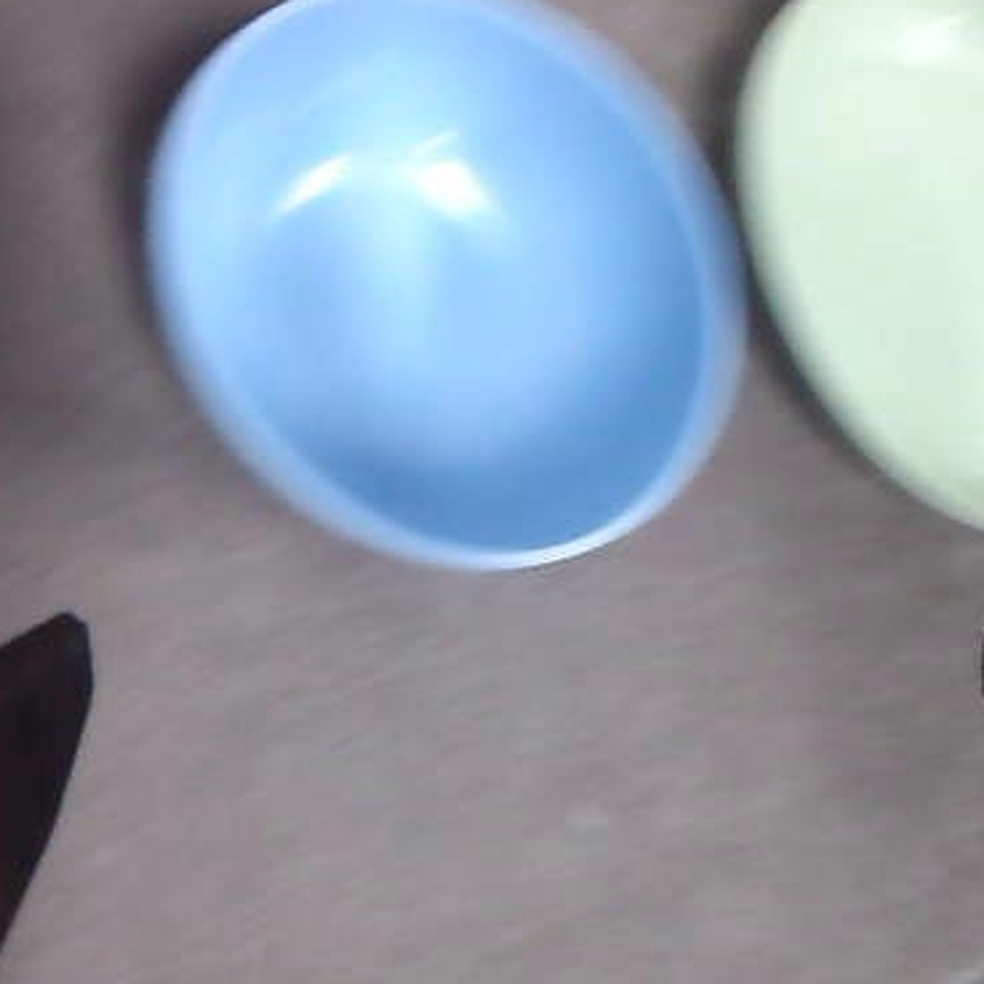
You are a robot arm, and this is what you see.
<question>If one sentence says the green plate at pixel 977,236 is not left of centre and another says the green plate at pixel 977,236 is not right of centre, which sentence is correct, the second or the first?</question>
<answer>The first</answer>
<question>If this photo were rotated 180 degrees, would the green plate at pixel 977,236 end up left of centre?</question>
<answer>Yes</answer>
